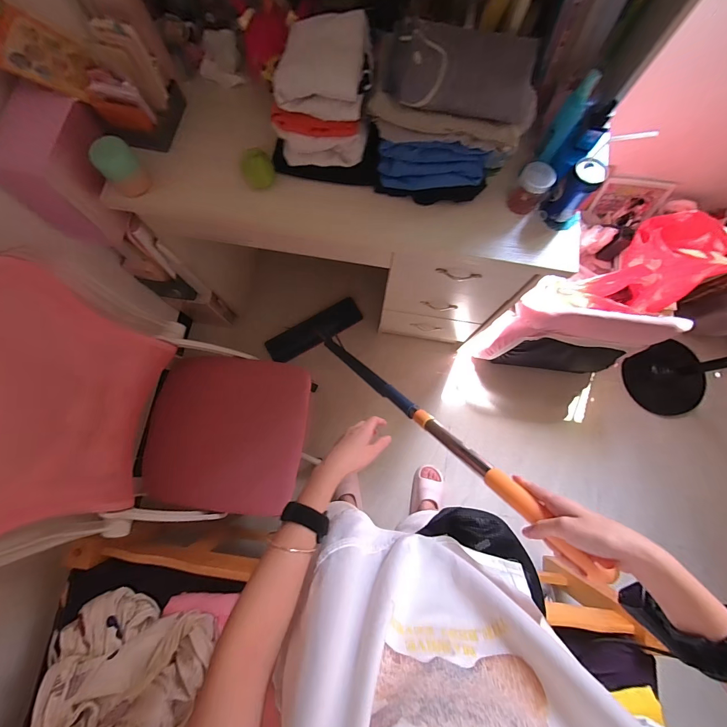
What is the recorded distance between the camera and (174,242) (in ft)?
3.066

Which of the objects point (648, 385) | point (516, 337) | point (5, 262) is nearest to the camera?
point (5, 262)

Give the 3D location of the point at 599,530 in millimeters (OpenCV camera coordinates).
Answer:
(234, 166, 335)

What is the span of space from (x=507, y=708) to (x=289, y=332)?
1.350 metres

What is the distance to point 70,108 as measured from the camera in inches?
25.66

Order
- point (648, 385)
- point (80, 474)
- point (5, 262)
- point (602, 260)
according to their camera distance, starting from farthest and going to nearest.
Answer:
point (648, 385) → point (602, 260) → point (80, 474) → point (5, 262)

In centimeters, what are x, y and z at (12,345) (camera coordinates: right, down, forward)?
(-62.3, -3.2, 59.9)

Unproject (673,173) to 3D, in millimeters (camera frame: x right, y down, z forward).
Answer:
(1136, -695, 1236)

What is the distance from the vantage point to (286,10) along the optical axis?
2.015 ft

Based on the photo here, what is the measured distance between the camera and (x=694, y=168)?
118.4cm

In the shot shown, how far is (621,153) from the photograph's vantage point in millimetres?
1244

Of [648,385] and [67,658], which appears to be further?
[648,385]

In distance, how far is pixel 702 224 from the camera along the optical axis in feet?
3.273

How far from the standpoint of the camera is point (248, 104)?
31.30 inches

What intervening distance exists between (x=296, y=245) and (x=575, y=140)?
68.6 cm

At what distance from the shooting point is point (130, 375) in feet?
2.743

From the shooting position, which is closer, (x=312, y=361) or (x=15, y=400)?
(x=15, y=400)

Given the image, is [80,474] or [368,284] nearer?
[80,474]

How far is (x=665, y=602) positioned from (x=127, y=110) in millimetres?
1095

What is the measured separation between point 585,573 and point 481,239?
2.171ft

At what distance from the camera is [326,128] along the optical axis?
2.035 feet

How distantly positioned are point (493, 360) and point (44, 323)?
132.2 cm

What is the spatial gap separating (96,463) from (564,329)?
1.321 m
